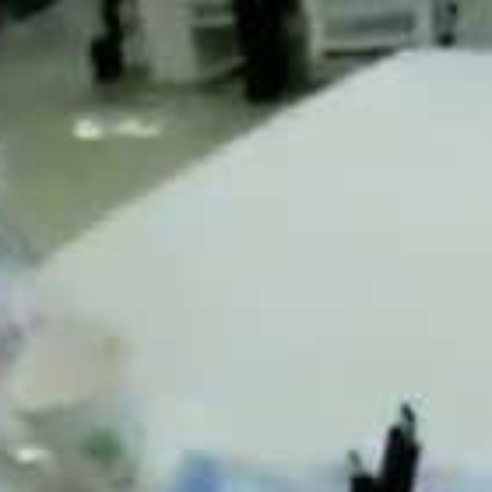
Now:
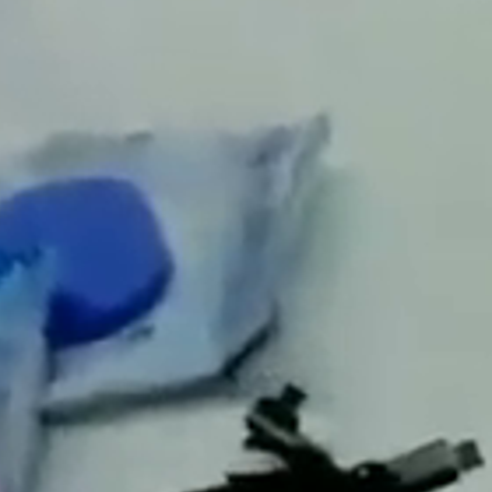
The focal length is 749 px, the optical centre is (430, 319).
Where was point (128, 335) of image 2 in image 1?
out of view
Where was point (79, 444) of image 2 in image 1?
out of view
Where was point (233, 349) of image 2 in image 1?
out of view
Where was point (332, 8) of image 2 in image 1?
out of view
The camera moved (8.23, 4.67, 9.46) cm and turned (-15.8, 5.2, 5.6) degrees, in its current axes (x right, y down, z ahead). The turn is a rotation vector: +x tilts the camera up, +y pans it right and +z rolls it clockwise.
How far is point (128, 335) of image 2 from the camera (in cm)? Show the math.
In image 1: out of view, so can't triangulate
Depth ≈ 20.8 cm
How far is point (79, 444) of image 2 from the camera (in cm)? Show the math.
In image 1: out of view, so can't triangulate
Depth ≈ 19.4 cm
